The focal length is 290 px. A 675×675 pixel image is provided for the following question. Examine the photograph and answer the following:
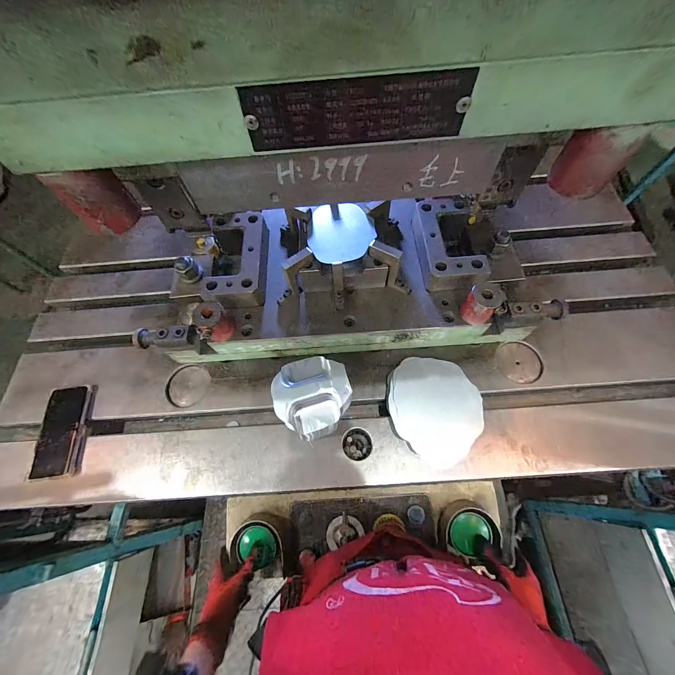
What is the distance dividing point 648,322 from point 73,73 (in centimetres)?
85.1

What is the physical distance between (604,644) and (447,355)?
47.39 inches

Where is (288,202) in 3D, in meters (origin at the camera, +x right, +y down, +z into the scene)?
(-0.049, -0.135, 0.292)

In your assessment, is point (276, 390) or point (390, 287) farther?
point (390, 287)

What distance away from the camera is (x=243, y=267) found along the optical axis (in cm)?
51.8

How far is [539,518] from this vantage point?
3.756 ft

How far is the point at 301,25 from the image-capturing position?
0.155 meters

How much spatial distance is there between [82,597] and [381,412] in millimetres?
875

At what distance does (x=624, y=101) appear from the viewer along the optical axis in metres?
0.201

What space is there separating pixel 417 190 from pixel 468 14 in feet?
0.449

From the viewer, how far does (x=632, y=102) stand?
20.2 centimetres

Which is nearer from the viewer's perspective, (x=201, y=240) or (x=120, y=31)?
(x=120, y=31)

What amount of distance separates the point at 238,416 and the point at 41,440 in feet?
1.125

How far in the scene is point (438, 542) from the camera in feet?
1.691

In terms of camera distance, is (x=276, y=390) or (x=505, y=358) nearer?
(x=276, y=390)

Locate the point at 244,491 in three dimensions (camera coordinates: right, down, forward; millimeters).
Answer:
(-158, 261, 495)

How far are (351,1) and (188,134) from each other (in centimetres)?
12.5

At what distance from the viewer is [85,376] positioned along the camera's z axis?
23.14 inches

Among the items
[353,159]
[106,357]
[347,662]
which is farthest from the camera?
[106,357]

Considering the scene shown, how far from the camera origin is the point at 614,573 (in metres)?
0.796

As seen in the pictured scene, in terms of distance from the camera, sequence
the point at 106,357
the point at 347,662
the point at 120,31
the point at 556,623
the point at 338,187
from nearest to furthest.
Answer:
1. the point at 120,31
2. the point at 347,662
3. the point at 338,187
4. the point at 106,357
5. the point at 556,623

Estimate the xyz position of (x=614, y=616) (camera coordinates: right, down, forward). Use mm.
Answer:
(865, 872, 915)

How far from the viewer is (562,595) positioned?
1.049 metres
